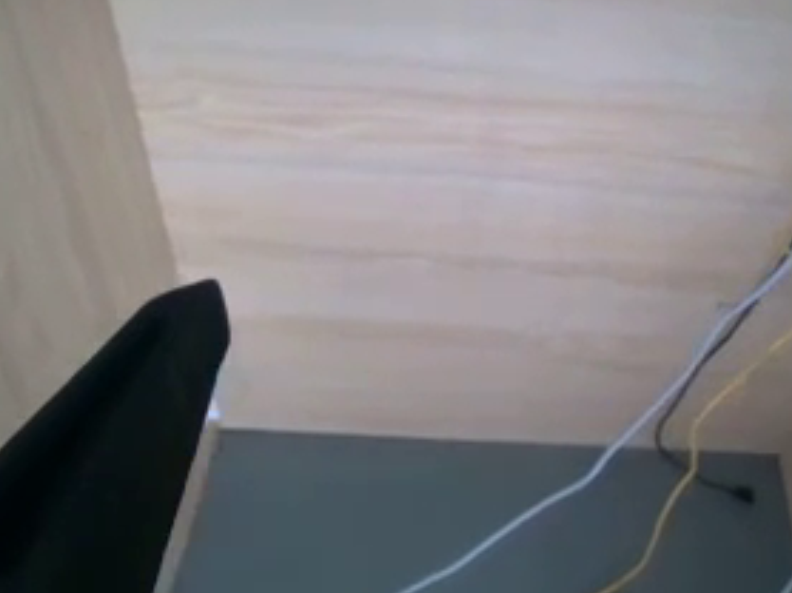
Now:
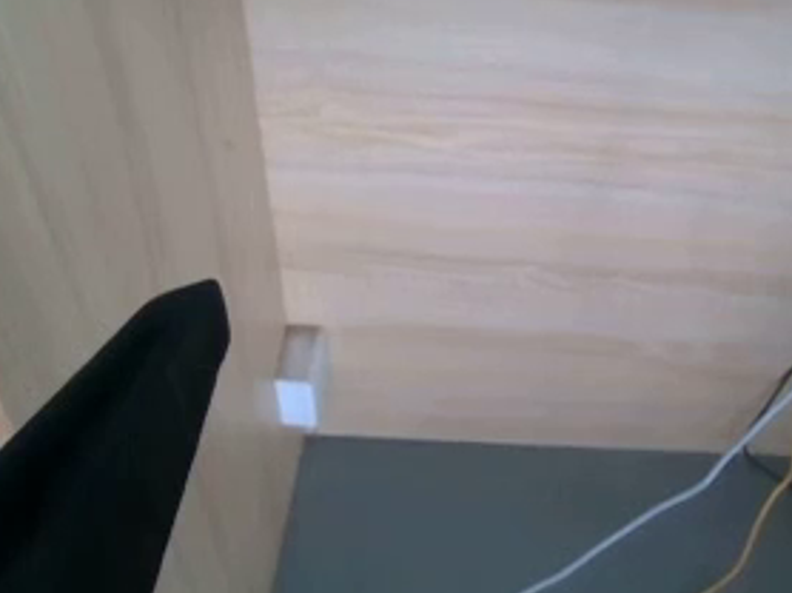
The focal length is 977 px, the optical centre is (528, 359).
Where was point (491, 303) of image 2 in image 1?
[388, 295]
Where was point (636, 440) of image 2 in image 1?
[551, 435]
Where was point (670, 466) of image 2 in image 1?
[575, 458]
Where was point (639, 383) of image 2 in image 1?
[547, 377]
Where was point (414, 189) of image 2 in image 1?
[298, 180]
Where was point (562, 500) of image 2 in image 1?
[472, 494]
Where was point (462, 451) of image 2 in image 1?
[375, 446]
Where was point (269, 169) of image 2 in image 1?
[150, 159]
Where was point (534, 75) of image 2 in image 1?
[404, 65]
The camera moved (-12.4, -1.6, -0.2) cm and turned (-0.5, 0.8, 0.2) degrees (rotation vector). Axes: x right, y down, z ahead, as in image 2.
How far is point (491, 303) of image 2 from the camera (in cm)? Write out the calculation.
Match in image 1: (388, 295)
Lens distortion: small
With the camera's turn undone = (388, 295) rotated by (0.5, -0.8, -0.2) degrees = (374, 287)
Shift in x = 374 − 491 = -117 px
Pixels from centre = 374 − 528 = -154 px
Depth = (focal length × move right − pixels from centre × move ahead) / shift = (977 × (-12.4) − (-154) × (-0.2)) / (-117) = (-12114.8 − 30.8) / (-117) = -12145.6 / (-117) = 103.8 cm
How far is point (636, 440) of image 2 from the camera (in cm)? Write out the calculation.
Match in image 1: (551, 435)
Lens distortion: small
With the camera's turn undone = (551, 435) rotated by (0.5, -0.8, -0.2) degrees = (538, 426)
Shift in x = 538 − 636 = -98 px
Pixels from centre = 538 − 528 = 10 px
Depth = (focal length × move right − pixels from centre × move ahead) / shift = (977 × (-12.4) − 10 × (-0.2)) / (-98) = (-12114.8 − (-2)) / (-98) = -12112.8 / (-98) = 123.6 cm
